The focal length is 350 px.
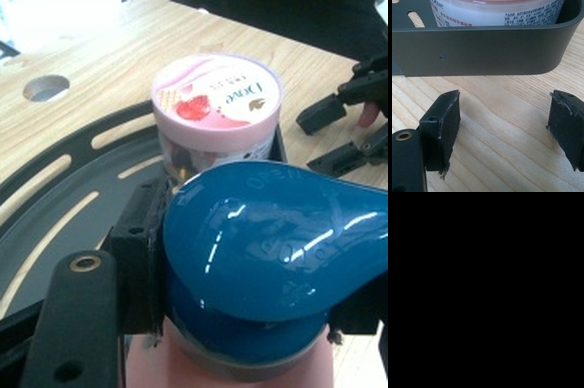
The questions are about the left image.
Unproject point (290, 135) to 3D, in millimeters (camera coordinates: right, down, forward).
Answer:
(92, -56, 330)

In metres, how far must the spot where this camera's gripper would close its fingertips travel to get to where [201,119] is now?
0.14

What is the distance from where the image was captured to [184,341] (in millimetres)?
82

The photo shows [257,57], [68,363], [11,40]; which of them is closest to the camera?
[68,363]

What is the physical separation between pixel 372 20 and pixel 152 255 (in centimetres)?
124.5

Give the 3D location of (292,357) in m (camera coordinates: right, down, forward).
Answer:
(0.021, 0.036, 0.075)

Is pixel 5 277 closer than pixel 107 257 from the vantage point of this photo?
No

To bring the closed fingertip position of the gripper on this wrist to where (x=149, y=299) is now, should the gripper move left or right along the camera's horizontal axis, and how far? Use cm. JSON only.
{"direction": "left", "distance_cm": 2.3}

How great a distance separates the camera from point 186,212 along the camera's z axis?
0.07 meters

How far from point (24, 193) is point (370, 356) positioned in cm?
27.0

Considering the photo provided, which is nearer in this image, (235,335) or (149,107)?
(235,335)

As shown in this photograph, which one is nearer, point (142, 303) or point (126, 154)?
point (142, 303)

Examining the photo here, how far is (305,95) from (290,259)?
0.34 metres

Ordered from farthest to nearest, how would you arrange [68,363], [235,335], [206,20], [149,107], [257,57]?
[206,20] → [257,57] → [149,107] → [235,335] → [68,363]

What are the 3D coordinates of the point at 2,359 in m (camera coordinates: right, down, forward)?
(-0.034, 0.030, 0.063)

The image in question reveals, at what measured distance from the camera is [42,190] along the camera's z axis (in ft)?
0.92

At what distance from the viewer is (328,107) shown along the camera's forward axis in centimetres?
30.3

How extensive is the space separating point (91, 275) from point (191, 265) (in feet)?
0.07

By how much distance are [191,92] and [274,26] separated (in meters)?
1.19

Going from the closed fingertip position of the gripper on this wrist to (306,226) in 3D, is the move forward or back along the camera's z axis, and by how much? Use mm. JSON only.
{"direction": "back", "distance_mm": 45}

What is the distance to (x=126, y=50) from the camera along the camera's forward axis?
43.2 cm

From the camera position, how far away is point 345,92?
0.30 metres

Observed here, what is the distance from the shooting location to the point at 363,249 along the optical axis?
6.8cm

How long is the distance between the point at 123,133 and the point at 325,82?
0.745 ft

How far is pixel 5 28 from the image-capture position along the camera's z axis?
1.57m

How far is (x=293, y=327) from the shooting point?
73mm

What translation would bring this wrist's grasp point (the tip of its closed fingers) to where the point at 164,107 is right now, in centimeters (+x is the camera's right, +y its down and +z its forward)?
(-3.4, -6.8, 13.2)
